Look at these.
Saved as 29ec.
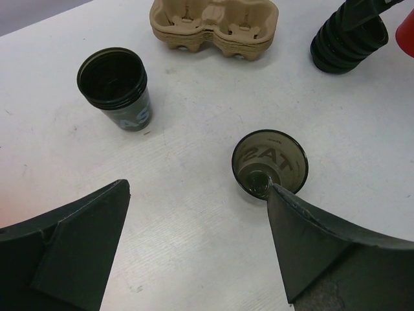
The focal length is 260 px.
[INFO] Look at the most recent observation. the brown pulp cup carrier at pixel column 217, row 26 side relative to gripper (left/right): right
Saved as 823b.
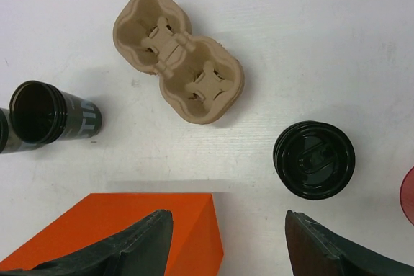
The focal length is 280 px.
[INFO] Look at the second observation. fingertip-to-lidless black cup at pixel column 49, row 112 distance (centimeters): 38.5
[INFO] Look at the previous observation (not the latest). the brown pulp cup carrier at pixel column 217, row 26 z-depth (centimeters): 42.2
